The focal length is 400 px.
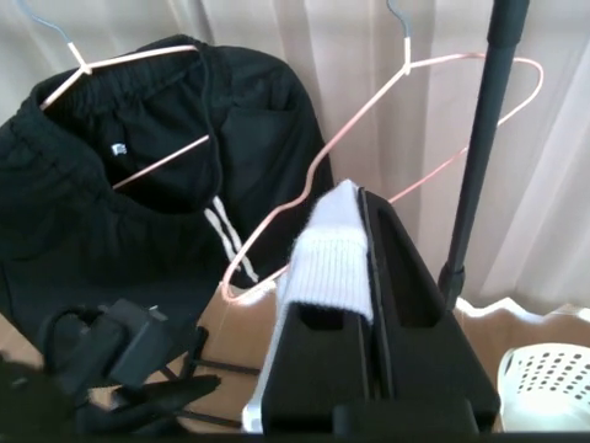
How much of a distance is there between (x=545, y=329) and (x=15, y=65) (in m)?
1.628

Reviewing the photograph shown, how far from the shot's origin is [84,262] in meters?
0.505

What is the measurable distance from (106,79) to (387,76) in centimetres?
51.4

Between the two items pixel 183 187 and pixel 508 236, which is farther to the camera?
pixel 508 236

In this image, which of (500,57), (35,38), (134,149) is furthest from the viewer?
(35,38)

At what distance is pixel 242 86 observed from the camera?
0.523 metres

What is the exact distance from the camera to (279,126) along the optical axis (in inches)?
22.04

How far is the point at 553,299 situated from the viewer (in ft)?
3.783

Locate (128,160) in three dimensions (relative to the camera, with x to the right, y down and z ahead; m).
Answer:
(-0.213, -0.078, 0.525)

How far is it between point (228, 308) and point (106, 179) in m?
1.044

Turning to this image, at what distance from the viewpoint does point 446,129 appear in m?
0.802

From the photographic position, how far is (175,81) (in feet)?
1.655

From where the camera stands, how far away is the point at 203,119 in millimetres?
543

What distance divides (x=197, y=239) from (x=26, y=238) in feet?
0.625

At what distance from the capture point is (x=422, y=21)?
65.4 centimetres

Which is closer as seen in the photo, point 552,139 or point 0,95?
point 552,139

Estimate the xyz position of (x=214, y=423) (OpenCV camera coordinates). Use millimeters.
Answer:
(-243, 614, 1218)

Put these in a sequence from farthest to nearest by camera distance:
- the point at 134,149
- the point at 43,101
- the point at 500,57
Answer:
the point at 134,149, the point at 43,101, the point at 500,57

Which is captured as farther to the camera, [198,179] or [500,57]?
[198,179]

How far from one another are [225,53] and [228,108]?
0.067 meters

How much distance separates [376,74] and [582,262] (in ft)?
2.499

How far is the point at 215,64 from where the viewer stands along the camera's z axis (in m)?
0.496

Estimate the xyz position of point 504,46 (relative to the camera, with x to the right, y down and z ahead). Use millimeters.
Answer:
(156, -131, 284)
